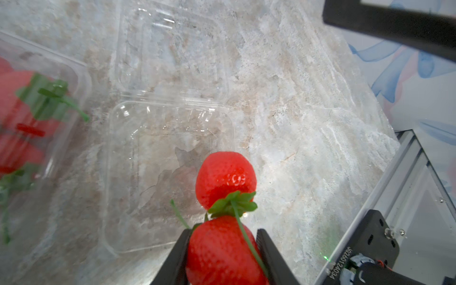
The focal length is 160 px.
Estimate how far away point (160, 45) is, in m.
0.172
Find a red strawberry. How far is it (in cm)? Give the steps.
Position in the image: (227, 173)
Opposite edges: (195, 186), (251, 165)
Apparent size = √((251 − 195)² + (186 − 165)²) = 60 px
True size ≈ 3.8 cm
Depth = focal length × true size / apparent size = 160 × 3.8 / 60 = 10.1 cm
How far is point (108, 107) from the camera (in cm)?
14.5
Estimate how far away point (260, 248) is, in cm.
8.0
